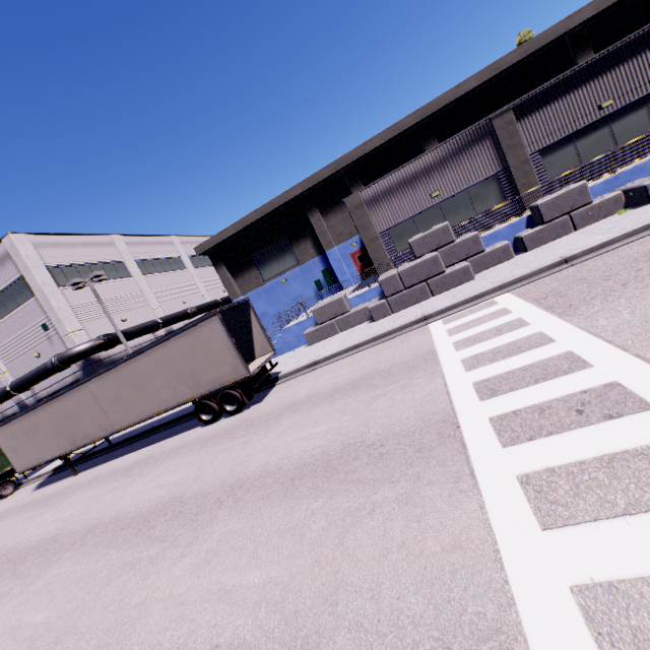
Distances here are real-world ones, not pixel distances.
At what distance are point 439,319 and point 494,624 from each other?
1016cm

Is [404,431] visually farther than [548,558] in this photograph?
Yes

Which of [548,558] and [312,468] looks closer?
[548,558]

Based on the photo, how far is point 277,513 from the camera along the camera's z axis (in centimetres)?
568

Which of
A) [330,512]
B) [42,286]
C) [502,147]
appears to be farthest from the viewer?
[42,286]

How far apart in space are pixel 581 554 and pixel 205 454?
9.74m

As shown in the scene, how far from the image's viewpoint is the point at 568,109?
15234 millimetres

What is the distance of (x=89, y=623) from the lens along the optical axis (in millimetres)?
5285

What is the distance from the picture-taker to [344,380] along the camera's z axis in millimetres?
10719

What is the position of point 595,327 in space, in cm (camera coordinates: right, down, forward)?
(544, 5, 653)

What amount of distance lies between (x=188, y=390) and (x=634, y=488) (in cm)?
1318

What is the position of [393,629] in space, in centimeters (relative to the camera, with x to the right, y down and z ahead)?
(66, 292, 312)

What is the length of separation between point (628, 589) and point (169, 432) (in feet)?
55.0

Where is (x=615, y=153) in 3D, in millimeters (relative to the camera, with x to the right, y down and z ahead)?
(13654, -8030, 15250)

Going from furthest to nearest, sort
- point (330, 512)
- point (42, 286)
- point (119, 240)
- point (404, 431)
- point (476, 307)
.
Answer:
point (119, 240) > point (42, 286) > point (476, 307) > point (404, 431) > point (330, 512)

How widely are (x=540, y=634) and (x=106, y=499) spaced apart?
41.1 ft

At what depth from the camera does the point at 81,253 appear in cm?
2597

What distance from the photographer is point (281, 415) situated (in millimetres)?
10336

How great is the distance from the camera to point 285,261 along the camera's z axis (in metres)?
28.9

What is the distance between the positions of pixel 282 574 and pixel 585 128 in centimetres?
2111

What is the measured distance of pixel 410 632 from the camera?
3.03m

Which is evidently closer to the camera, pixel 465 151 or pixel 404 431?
pixel 404 431

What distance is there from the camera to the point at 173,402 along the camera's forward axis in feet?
44.3
